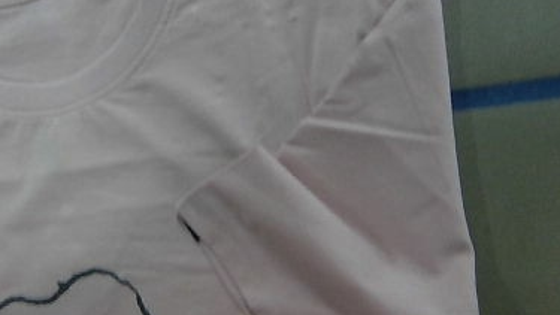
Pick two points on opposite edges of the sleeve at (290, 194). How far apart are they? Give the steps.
True size ≈ 13.4 cm
Edge pixels: (178, 209), (457, 172)
Apparent size = √((457 − 178)² + (209 − 172)²) = 281 px
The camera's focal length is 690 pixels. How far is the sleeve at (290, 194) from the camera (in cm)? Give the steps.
Depth = focal length × true size / apparent size = 690 × 13.4 / 281 = 32.9 cm
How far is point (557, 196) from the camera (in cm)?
29.7
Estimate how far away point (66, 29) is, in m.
0.39
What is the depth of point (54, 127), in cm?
38.0
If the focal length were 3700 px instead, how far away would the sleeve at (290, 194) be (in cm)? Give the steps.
Depth = focal length × true size / apparent size = 3700 × 13.4 / 281 = 176.4 cm
